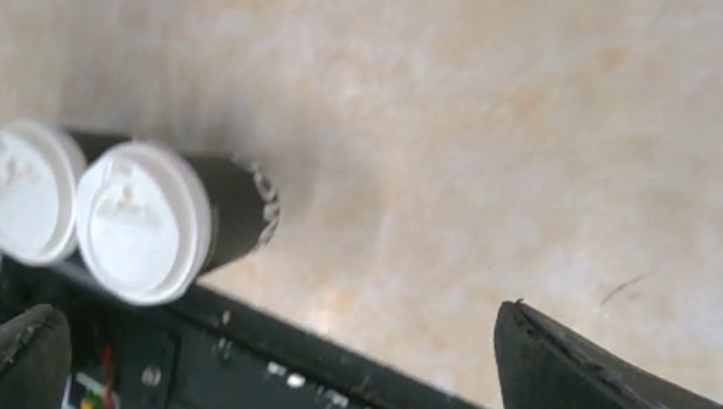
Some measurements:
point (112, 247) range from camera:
41.7 cm
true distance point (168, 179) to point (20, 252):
13.4 cm
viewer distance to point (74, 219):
43.6 cm
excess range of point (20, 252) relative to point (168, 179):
6.1 cm
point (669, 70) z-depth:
38.8 cm
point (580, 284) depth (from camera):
41.9 cm
